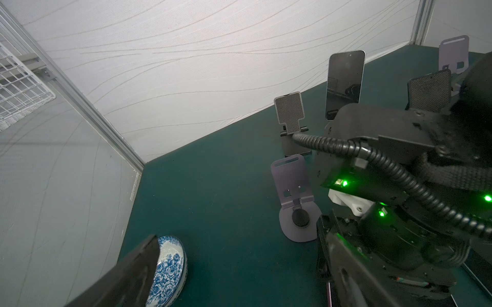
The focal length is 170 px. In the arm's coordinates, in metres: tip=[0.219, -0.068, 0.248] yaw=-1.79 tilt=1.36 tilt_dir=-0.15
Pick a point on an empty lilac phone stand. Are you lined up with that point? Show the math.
Empty lilac phone stand: at (291, 180)
Where the gripper would land if lowered straight down: below the picture
Gap right in the picture ≈ 0.042 m
Gap up in the picture ≈ 0.156 m
Picture right, in the arm's axes = (cos(yaw), sin(yaw)) = (cos(-1.79), sin(-1.79)) = (-0.217, -0.976)
Picture up, in the arm's axes = (-sin(yaw), cos(yaw)) = (0.976, -0.217)
Move = gap right × picture right + gap up × picture up = 0.042 × (-0.217, -0.976) + 0.156 × (0.976, -0.217) = (0.143, -0.075) m
Goal = tip + move = (0.219, -0.068) + (0.143, -0.075) = (0.362, -0.143) m
Distance to move = √(0.143² + (-0.075)²) = 0.161 m
Lined up (within 0.02 m)? 0.161 ≥ 0.02, so no
